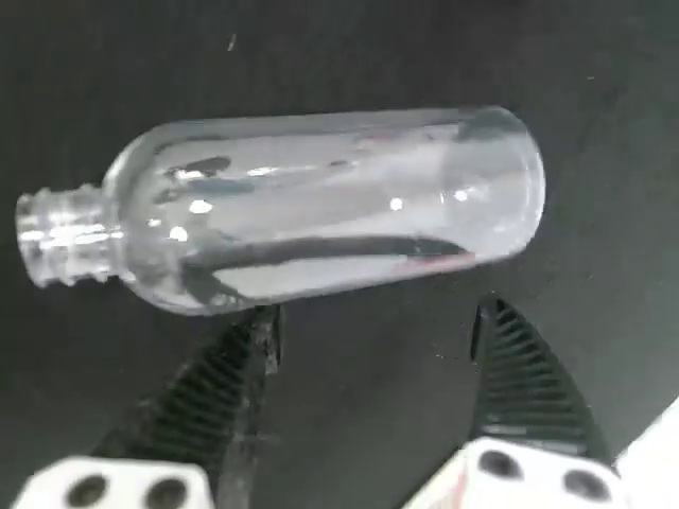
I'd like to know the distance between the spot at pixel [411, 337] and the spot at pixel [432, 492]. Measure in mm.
119
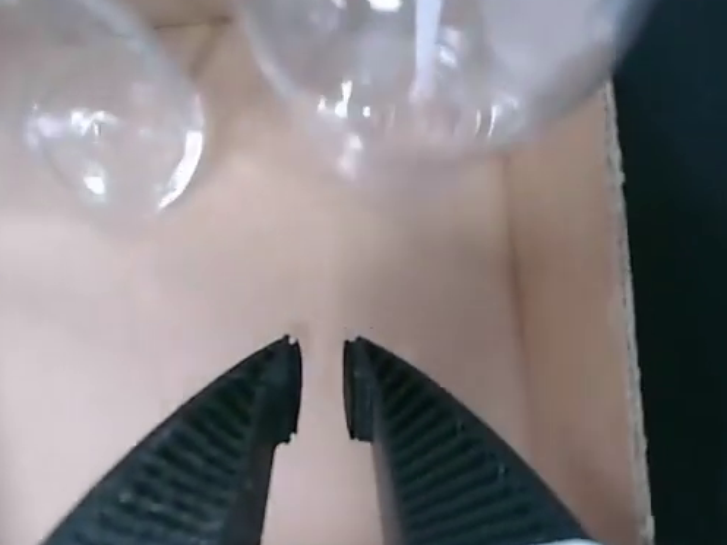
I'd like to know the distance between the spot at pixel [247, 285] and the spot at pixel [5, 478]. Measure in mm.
80
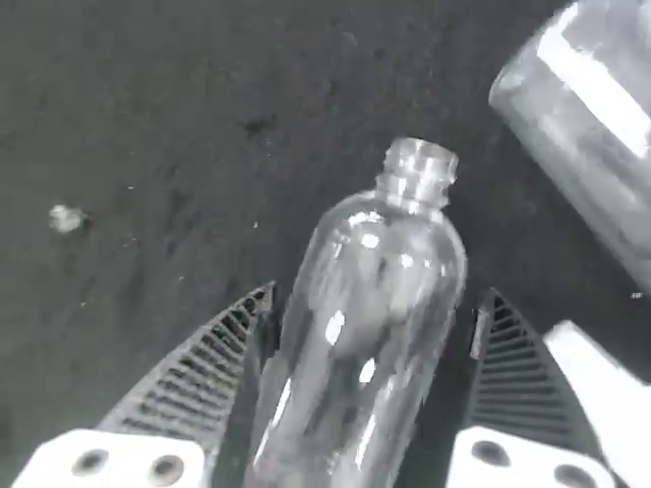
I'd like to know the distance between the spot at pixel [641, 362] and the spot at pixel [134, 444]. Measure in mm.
145
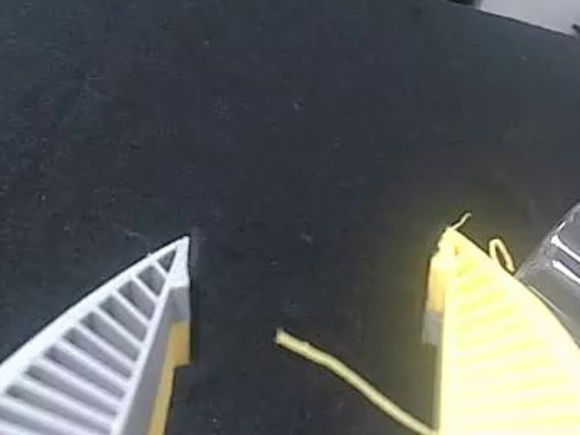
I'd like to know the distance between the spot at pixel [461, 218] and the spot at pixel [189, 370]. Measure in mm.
132
